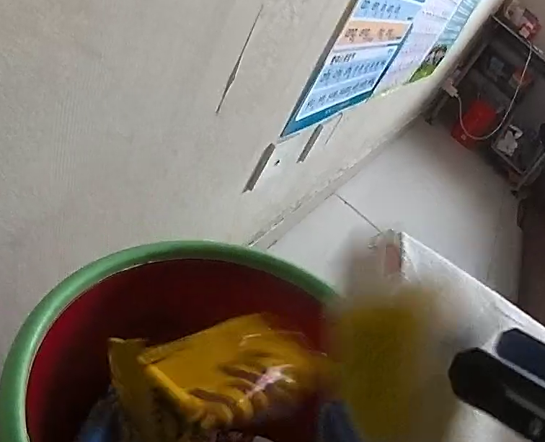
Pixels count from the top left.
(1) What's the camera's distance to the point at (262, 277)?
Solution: 312 millimetres
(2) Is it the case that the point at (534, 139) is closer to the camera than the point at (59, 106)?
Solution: no
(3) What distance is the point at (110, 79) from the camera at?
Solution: 256 millimetres
